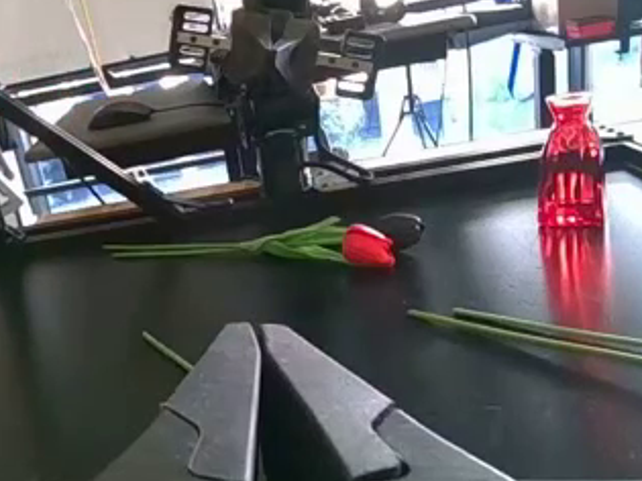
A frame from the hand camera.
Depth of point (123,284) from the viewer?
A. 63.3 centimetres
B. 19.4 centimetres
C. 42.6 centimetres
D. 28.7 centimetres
A. 63.3 centimetres
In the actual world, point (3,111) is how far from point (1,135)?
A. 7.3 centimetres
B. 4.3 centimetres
A. 7.3 centimetres
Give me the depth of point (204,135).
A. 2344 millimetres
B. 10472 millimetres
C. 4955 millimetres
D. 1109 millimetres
D. 1109 millimetres
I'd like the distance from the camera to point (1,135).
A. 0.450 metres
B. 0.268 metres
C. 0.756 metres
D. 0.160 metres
C. 0.756 metres
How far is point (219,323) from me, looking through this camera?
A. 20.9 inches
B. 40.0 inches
A. 20.9 inches
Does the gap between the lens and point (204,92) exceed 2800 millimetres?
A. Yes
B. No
B. No
